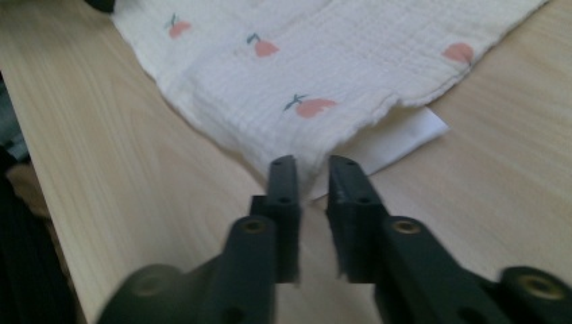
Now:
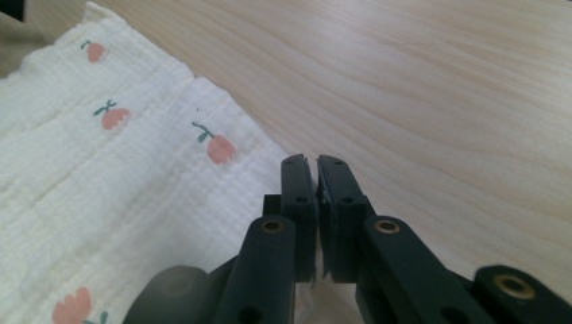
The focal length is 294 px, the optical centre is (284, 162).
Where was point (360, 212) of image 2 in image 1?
on the gripper
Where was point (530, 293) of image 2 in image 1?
on the gripper
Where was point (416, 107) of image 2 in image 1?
out of view
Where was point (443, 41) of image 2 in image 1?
out of view
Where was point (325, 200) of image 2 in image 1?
on the gripper
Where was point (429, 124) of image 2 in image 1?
out of view
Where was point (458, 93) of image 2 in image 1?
out of view
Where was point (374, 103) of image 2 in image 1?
out of view
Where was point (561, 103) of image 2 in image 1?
out of view
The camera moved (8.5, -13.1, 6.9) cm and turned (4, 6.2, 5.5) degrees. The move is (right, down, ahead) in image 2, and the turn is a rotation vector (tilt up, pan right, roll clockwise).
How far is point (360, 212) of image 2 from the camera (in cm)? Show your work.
In image 1: it moves with the camera, so can't triangulate
Depth by eye ≈ 7.7 cm
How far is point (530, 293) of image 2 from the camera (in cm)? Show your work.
In image 1: it moves with the camera, so can't triangulate
Depth by eye ≈ 5.3 cm
